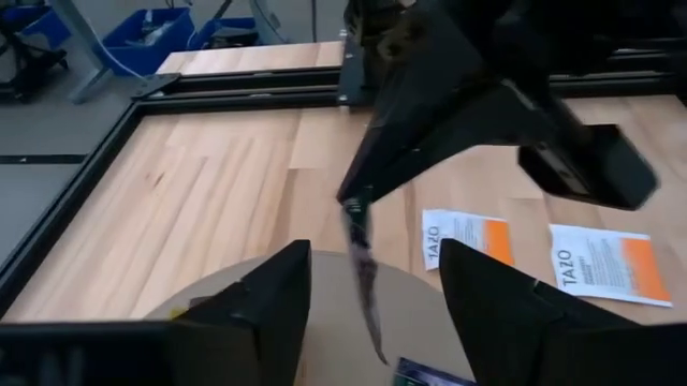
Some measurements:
What's nearer the camera in this picture, pixel (440, 94) or pixel (373, 351)?
pixel (440, 94)
Which lies at the greater depth: pixel (605, 202) or pixel (165, 174)?
pixel (165, 174)
Camera-to-pixel (164, 49) range, in cm?
221.7 cm
Let me check the distance from pixel (165, 174) to pixel (605, 202). [cm]
44.3 cm
Tell me how far into the scene pixel (473, 133) sits, measured from the camera. [cm]
13.6 cm
How far off is pixel (440, 94) from pixel (408, 203), in cm?
24.0 cm
